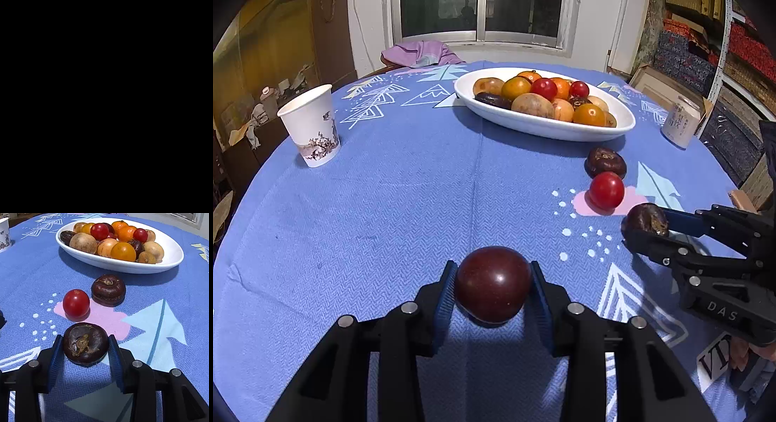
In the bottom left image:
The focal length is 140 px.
1. Quick one: depth of the red cherry tomato at (76, 303)? [mm]
About 134 mm.
2. Before I do anything, I need to know how wide the red cherry tomato at (76, 303) is. [mm]
About 28 mm.
